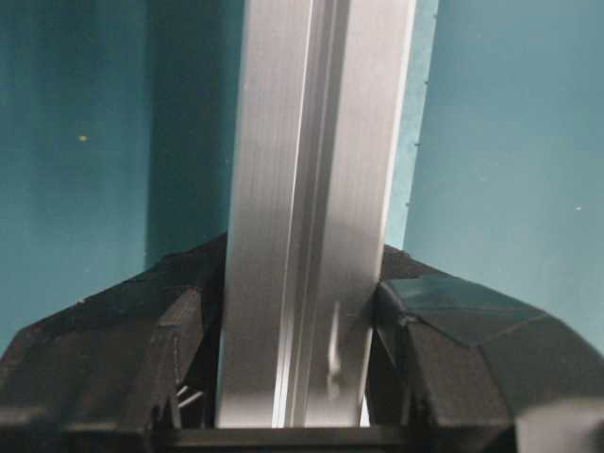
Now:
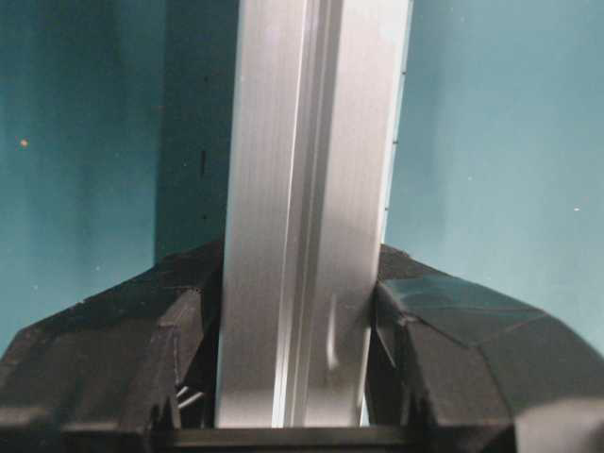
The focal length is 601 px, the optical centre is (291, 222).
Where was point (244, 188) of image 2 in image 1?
moved
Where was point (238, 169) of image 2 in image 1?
moved
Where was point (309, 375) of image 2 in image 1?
moved
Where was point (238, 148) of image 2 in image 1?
moved
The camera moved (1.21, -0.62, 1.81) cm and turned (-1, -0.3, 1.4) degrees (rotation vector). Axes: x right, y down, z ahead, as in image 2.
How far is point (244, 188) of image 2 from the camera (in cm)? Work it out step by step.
In image 1: it moved, so can't triangulate
Depth by eye ~ 10.6 cm
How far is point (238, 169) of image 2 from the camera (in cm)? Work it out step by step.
In image 1: it moved, so can't triangulate
Depth by eye ~ 10.6 cm
